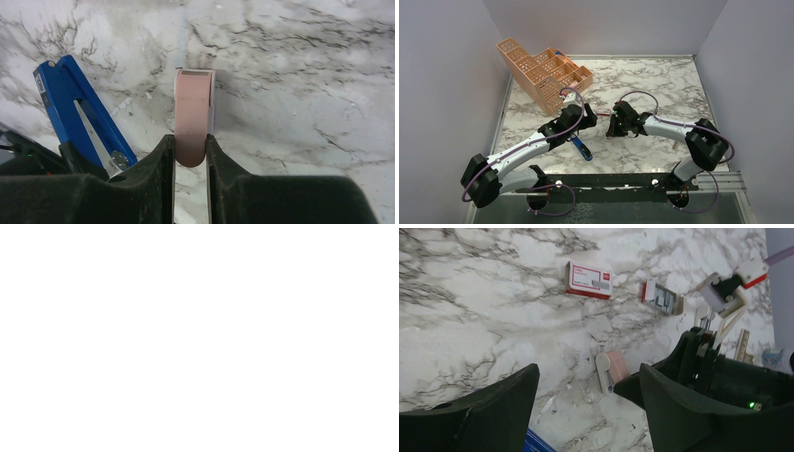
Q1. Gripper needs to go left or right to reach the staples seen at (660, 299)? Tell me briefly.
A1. Right, that's it.

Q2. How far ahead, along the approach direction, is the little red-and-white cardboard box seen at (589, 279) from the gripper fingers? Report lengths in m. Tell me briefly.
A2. Estimated 0.166 m.

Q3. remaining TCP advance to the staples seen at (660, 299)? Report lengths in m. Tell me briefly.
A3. About 0.200 m along the axis.

